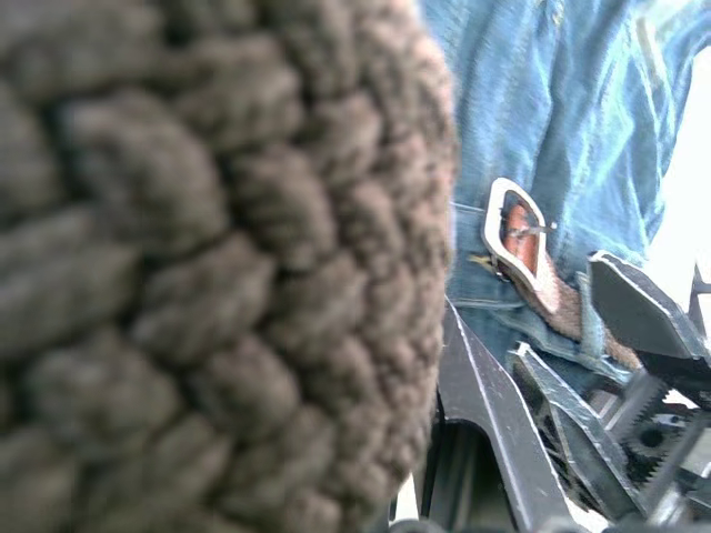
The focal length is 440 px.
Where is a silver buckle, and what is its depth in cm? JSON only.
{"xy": [502, 185], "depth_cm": 19.4}
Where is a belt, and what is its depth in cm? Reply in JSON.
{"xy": [514, 238], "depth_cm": 19.9}
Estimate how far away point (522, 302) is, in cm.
20.5
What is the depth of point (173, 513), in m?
0.040
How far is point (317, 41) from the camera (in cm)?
4.1
